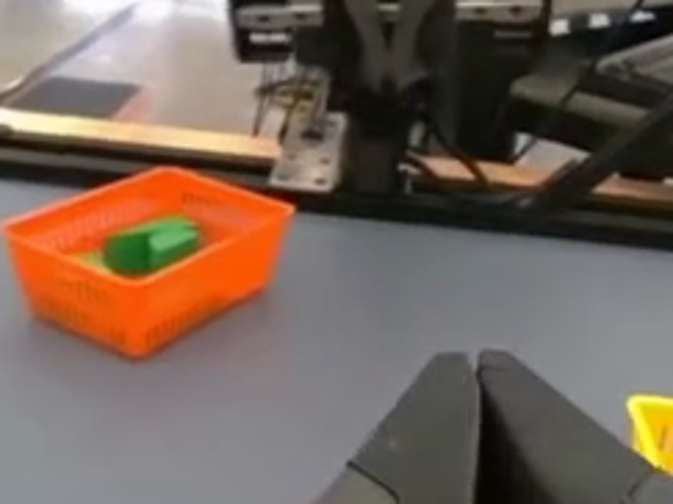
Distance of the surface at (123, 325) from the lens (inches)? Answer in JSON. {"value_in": 20.0}
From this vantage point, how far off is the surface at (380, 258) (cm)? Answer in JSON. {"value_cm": 66.8}
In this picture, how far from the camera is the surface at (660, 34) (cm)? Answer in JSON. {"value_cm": 112.4}
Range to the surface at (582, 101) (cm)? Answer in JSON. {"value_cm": 88.6}
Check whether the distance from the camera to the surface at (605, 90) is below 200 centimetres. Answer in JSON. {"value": true}
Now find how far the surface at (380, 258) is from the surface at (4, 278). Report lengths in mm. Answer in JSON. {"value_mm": 260}
